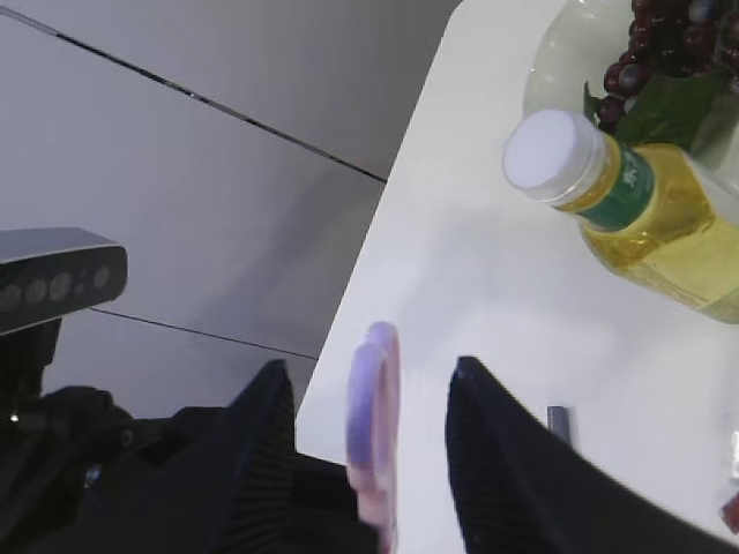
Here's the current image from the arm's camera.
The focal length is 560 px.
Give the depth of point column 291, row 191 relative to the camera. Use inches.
43.6 inches

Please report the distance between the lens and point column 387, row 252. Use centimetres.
70.3 centimetres

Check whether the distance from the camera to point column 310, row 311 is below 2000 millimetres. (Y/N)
Y

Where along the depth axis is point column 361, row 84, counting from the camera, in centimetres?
110.3 centimetres

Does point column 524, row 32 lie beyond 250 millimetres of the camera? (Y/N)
Y

